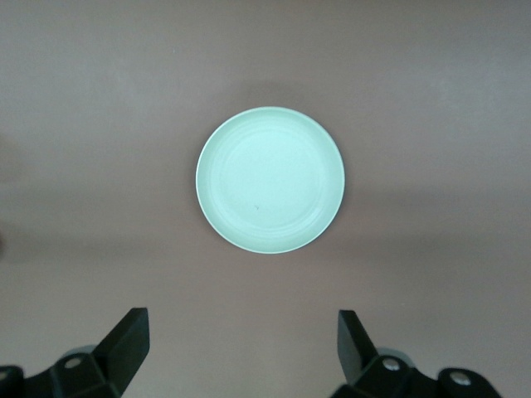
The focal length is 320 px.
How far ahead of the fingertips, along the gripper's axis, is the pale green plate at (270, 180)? Approximately 0.351 m.
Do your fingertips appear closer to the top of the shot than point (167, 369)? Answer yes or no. Yes.
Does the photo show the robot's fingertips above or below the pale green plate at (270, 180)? Below.
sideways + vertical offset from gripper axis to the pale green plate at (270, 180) Right by 0.019 m, then up by 0.051 m.
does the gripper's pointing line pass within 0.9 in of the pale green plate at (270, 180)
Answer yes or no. no
